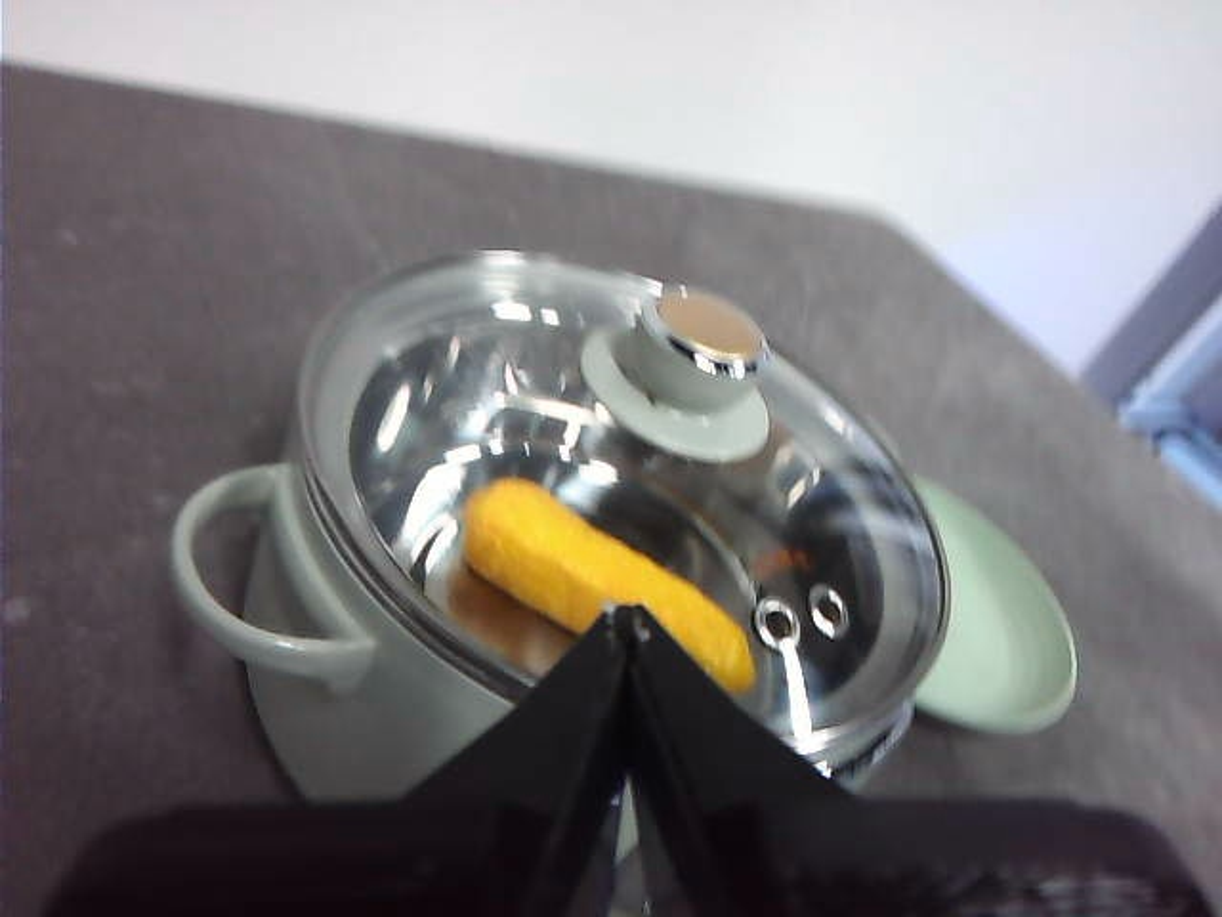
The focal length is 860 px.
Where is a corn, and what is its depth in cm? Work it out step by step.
Pixel: (590, 579)
Opposite edges: (466, 504), (752, 687)
Apparent size = √((752 − 466)² + (687 − 504)²) = 340 px
Actual size ≈ 13.5 cm
Distance from the camera = focal length × actual size / apparent size = 860 × 13.5 / 340 = 34.1 cm
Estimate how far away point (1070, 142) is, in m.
1.157
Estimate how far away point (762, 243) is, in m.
0.871
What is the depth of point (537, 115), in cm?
80.4
